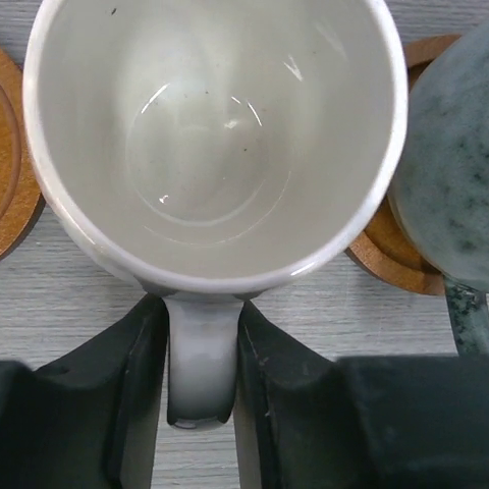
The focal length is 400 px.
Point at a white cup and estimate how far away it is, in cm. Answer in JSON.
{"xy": [217, 140], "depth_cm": 14.7}
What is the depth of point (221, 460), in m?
0.185
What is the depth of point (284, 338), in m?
0.095
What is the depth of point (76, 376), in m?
0.070
